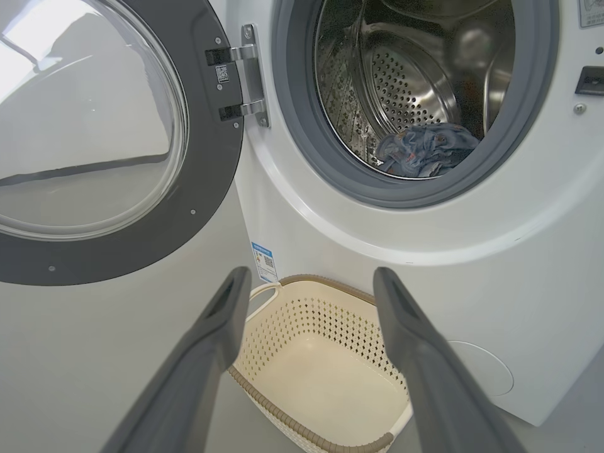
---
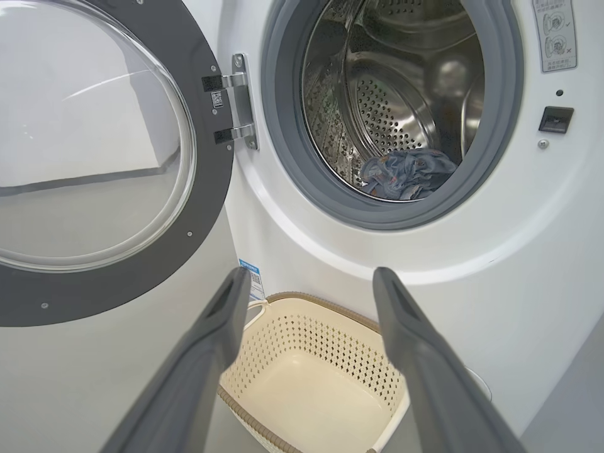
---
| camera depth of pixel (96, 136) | 35 cm |
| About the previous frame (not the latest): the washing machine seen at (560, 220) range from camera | 27 cm |
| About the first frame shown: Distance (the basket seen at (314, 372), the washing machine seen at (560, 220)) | 42 cm |
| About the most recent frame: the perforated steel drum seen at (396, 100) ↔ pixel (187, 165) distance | 43 cm |
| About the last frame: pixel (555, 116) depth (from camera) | 25 cm |
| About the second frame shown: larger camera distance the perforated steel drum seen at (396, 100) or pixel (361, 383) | the perforated steel drum seen at (396, 100) |
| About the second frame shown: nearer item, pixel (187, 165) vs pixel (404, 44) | pixel (187, 165) |
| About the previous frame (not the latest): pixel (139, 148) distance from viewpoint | 37 cm |
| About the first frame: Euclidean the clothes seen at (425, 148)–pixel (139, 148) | 40 cm |
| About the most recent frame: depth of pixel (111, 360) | 60 cm |
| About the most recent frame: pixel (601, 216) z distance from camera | 24 cm |
